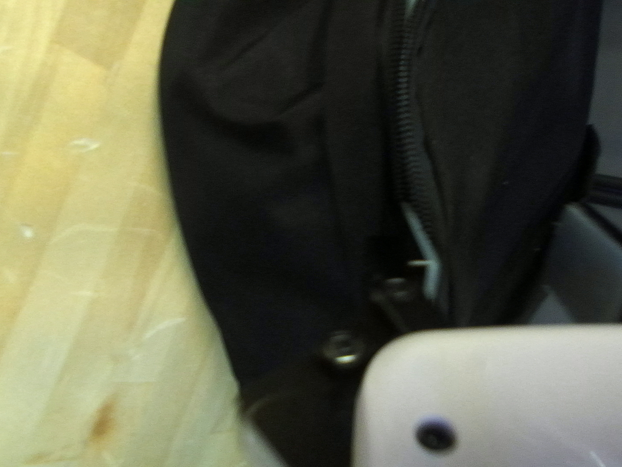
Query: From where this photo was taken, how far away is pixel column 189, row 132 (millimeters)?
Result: 213 millimeters or so.
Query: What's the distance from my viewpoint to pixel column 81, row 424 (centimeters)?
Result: Looks like 23.5 centimeters.
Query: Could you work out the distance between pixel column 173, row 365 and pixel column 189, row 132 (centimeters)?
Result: Just about 13.8 centimeters.
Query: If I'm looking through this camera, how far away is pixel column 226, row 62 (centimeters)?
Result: About 20.3 centimeters.
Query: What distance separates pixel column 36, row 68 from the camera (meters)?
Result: I'd say 0.179 meters.
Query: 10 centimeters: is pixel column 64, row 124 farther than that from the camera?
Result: yes
